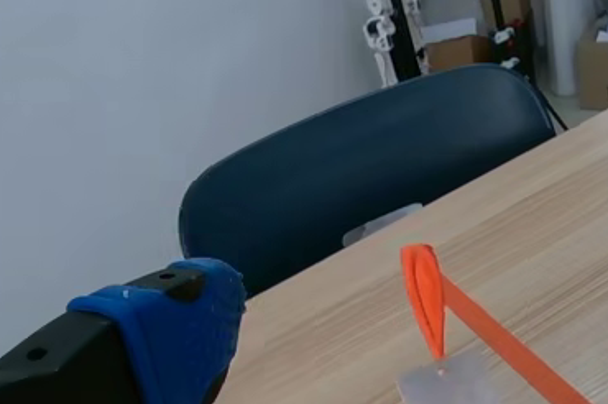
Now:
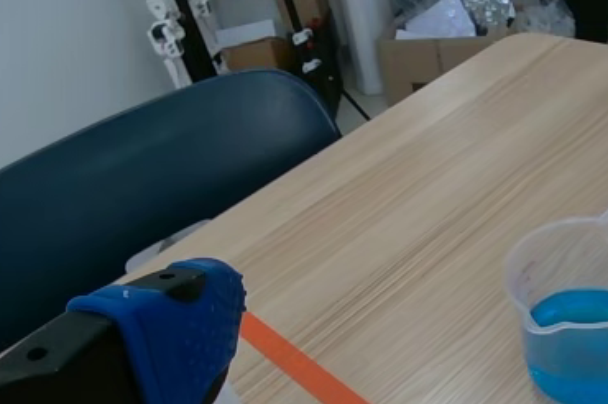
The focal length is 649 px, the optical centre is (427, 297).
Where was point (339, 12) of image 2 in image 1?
[540, 12]
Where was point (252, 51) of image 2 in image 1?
[453, 48]
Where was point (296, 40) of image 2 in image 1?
[498, 38]
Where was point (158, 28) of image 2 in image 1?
[373, 24]
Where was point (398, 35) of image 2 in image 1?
[599, 37]
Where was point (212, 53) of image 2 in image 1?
[417, 48]
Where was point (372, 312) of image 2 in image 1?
[584, 306]
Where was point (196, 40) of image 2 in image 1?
[404, 35]
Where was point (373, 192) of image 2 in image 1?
[588, 190]
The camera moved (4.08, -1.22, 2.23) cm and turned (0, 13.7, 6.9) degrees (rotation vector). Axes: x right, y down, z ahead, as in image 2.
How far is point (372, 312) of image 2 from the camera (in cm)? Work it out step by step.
Same point in image 1: (584, 306)
Lens distortion: small
Without the rotation = (584, 306) rotated by (0, -13.7, -6.9) degrees = (426, 297)
Disparity in x = 426 - 372 = 54 px
Pixels from centre = 426 - 427 = -1 px
Depth = (focal length × move right - pixels from centre × move ahead) / disparity = (649 × 4.08 - (-1) × 2.23) / 54 = (2647.92 - (-2.23)) / 54 = 2650.15 / 54 = 49.1 cm
